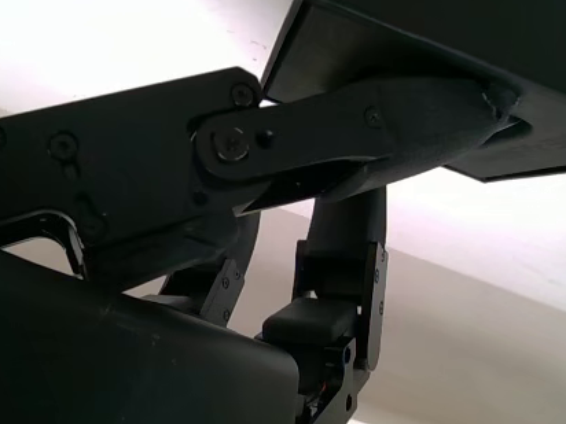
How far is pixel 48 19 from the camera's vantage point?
0.862 ft

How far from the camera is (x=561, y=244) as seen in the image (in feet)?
1.18

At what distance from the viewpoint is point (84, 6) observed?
0.23m

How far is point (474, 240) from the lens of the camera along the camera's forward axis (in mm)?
442

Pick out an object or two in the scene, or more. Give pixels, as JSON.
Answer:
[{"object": "box", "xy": [496, 11]}]

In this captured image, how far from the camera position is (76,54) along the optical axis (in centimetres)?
29.8

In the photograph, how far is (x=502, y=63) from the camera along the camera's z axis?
0.10 metres

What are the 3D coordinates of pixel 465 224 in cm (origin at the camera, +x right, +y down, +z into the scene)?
(13.3, 0.9, 40.1)

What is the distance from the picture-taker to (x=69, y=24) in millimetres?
258

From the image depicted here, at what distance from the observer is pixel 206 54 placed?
236 millimetres
